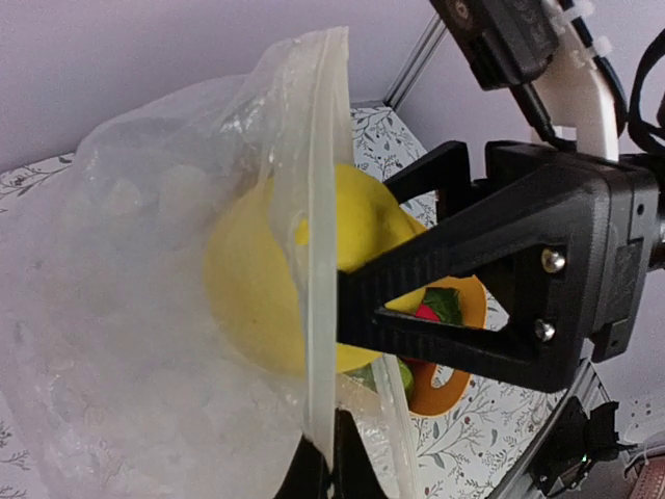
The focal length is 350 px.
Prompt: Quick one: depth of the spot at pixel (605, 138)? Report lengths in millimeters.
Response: 89

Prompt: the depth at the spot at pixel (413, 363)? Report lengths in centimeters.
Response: 41

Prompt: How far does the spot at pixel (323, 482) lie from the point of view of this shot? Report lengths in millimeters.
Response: 65

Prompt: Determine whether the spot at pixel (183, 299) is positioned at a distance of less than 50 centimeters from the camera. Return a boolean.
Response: true

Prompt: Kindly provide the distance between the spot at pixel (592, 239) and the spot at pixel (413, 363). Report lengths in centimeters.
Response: 38

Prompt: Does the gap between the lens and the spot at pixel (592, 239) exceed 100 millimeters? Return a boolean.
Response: false

